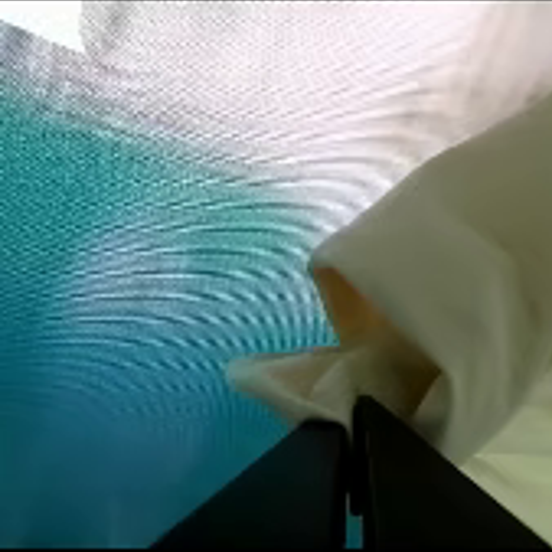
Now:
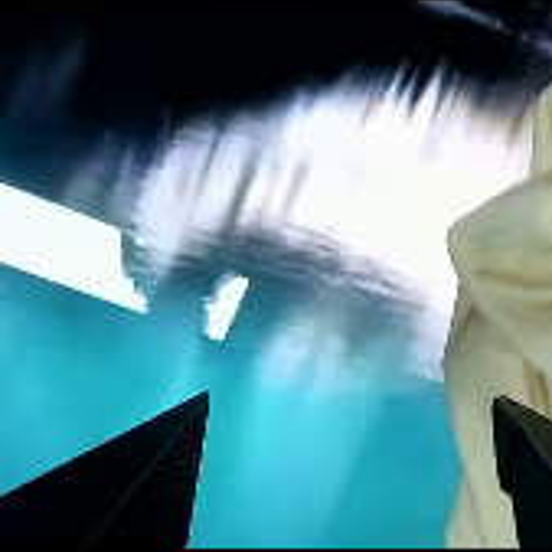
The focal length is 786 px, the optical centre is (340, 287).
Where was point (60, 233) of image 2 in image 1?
out of view
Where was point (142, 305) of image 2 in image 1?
out of view
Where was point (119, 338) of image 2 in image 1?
out of view
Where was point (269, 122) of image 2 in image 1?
out of view
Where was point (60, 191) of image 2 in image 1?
out of view
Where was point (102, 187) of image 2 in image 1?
out of view
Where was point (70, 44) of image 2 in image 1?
out of view
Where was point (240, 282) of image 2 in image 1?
out of view
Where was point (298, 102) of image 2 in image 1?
out of view
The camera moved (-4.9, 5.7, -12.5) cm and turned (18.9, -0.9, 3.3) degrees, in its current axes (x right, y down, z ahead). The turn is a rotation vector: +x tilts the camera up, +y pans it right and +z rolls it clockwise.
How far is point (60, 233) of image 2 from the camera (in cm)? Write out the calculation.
Match in image 1: out of view, so can't triangulate
Depth by eye ≈ 30.9 cm
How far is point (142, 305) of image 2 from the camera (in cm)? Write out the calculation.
Match in image 1: out of view, so can't triangulate
Depth by eye ≈ 32.1 cm
